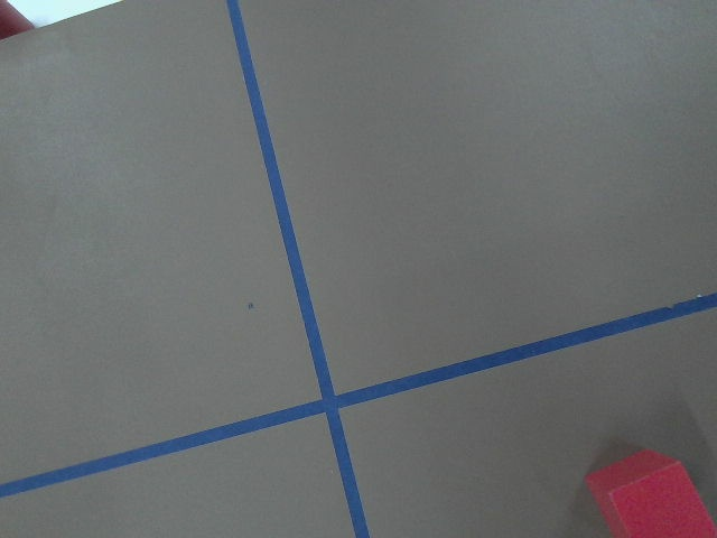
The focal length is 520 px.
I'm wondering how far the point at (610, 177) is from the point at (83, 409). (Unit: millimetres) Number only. 464
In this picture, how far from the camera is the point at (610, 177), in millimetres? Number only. 414
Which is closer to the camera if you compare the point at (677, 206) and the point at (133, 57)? point at (677, 206)
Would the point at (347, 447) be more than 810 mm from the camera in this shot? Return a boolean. false
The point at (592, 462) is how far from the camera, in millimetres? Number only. 381
